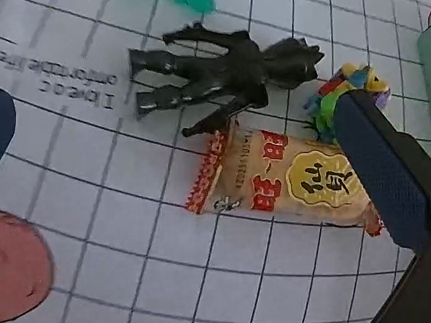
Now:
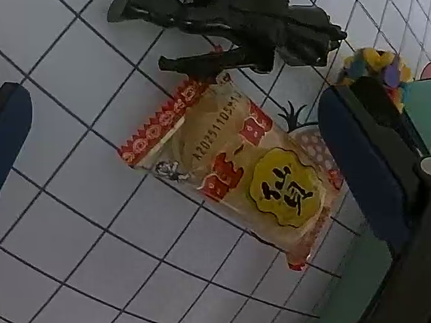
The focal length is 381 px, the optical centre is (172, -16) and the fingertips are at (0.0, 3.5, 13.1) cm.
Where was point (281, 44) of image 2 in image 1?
[267, 78]
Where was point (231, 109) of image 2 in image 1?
[248, 143]
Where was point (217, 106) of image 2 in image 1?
[238, 146]
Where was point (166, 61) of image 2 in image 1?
[188, 130]
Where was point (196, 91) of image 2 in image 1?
[221, 143]
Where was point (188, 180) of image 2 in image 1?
[240, 206]
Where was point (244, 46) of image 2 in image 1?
[239, 94]
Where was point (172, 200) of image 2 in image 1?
[242, 225]
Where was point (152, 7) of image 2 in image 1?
[157, 99]
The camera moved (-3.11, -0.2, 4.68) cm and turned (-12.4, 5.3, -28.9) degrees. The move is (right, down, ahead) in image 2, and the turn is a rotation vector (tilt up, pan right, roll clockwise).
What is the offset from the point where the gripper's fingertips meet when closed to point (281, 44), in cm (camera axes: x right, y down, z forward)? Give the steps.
In image 1: (267, 78)
Lens distortion: small
Corrected for the turn = (267, 78) rotated by (12.4, -5.3, 28.9) degrees = (195, 20)
Shift in x = 195 − 281 = -86 px
Pixels from centre = 195 − 172 = 23 px
Depth = (focal length × move right − pixels from centre × move ahead) ÷ shift = (381 × (-3.11) − 23 × 4.68) ÷ (-86) = (-1184.91 − 107.64) ÷ (-86) = -1292.55 ÷ (-86) = 15.0 cm
Right of the camera ≈ 4.5 cm
Down from the camera ≈ 2.4 cm
Offset = (right, down, depth) − fingertips = (4.5, 2.4, 15.0) − (0.0, 3.5, 13.1) = (4.5, -1.1, 1.9) cm
If I closed now, would that point be between the fingertips? no
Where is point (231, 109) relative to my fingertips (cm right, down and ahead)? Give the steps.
In image 1: (248, 143)
Lens distortion: large, but it has little effect on this depth
Corrected for the turn = (248, 143) rotated by (12.4, -5.3, 28.9) degrees = (149, 62)
Shift in x = 149 − 231 = -82 px
Pixels from centre = 149 − 172 = -23 px
Depth = (focal length × move right − pixels from centre × move ahead) ÷ shift = (381 × (-3.11) − (-23) × 4.68) ÷ (-82) = (-1184.91 − (-107.64)) ÷ (-82) = -1077.27 ÷ (-82) = 13.1 cm
Right of the camera ≈ 2.1 cm
Down from the camera ≈ 4.5 cm
Offset = (right, down, depth) − fingertips = (2.1, 4.5, 13.1) − (0.0, 3.5, 13.1) = (2.1, 1.0, 0.0) cm
If I closed now, would that point be between the fingertips? maybe
